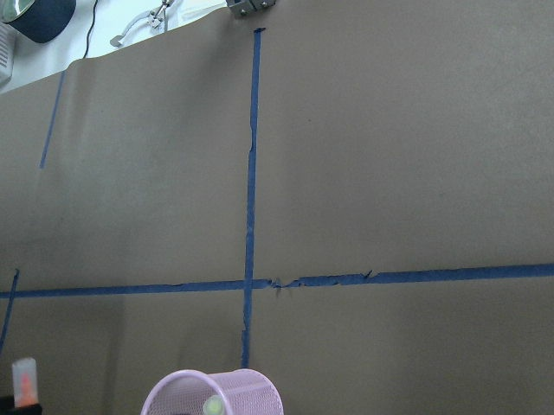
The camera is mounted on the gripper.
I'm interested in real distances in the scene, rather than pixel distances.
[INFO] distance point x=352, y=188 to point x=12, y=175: 59.9 cm.
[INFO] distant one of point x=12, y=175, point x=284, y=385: Point x=12, y=175.
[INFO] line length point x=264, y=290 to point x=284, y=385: 9.2 cm.
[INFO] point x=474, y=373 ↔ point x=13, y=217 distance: 68.0 cm.
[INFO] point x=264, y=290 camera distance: 41.9 cm.
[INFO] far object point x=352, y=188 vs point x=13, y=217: Point x=13, y=217.
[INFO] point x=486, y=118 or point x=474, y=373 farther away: Point x=486, y=118.
